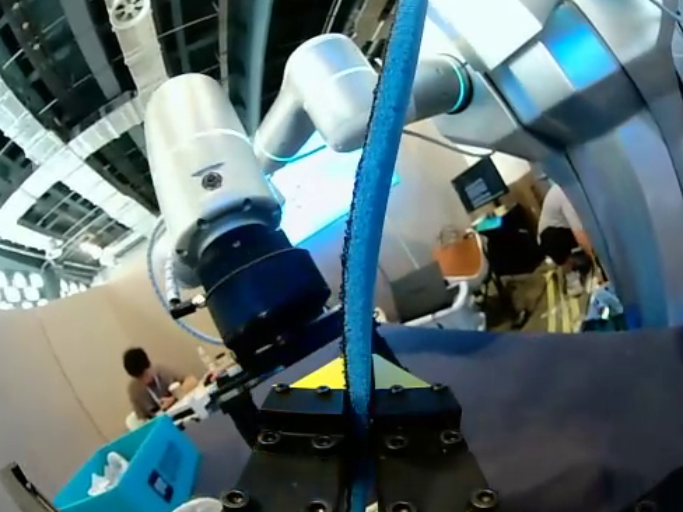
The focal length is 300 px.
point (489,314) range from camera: 1.93 m.
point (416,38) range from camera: 0.06 m.
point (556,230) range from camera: 1.59 m.
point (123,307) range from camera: 2.08 m.
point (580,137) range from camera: 0.36 m.
